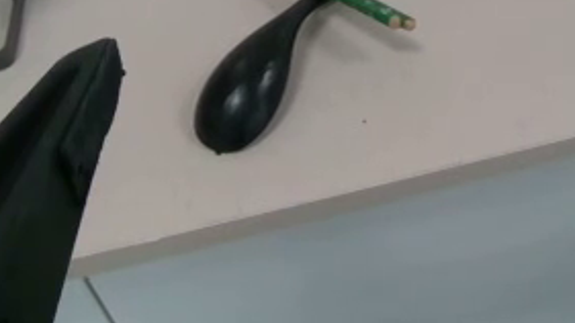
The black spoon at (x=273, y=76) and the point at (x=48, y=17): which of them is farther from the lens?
The point at (x=48, y=17).
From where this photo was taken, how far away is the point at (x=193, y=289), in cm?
Roughly 35 cm.
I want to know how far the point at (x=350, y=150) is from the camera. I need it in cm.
Roughly 31 cm.
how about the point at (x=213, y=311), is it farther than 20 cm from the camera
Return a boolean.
True
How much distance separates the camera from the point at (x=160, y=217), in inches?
Roughly 12 in.
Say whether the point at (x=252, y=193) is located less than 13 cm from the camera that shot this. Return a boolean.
False
